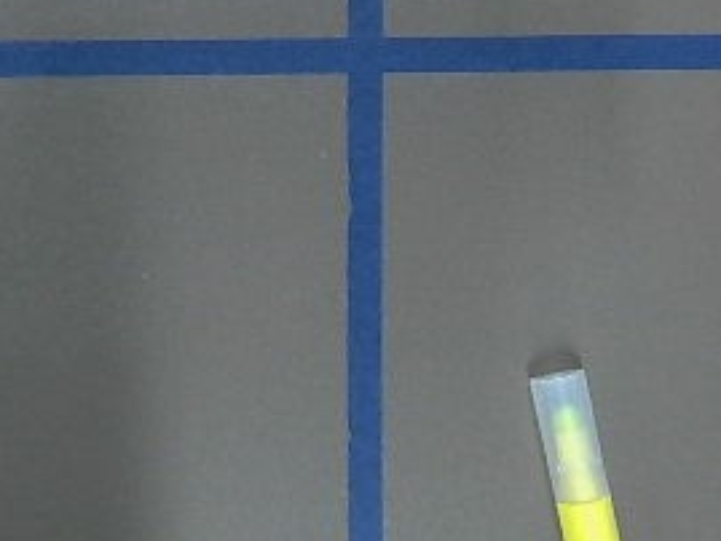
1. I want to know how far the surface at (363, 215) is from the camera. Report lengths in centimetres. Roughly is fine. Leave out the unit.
36
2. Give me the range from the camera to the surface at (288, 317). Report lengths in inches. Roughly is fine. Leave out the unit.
14
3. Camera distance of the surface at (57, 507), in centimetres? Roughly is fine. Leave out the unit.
35
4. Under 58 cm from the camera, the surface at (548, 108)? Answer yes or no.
yes
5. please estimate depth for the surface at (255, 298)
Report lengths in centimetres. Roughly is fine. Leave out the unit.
36
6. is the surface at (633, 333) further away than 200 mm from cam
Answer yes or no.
yes
